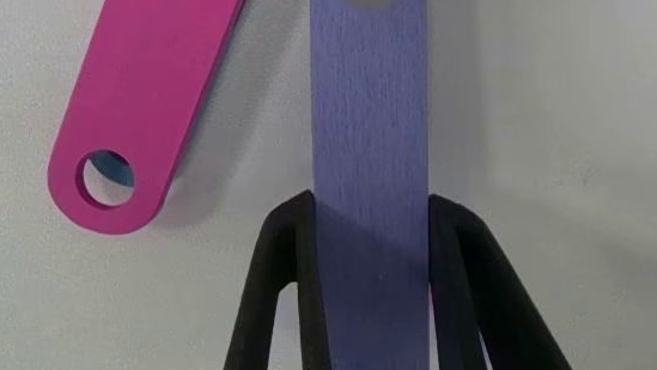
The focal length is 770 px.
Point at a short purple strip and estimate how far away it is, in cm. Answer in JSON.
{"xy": [367, 86], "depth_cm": 11.6}
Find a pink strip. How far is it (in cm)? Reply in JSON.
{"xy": [190, 2], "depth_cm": 12.2}
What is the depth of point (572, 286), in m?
0.14
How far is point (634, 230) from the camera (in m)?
0.14
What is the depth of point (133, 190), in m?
0.13
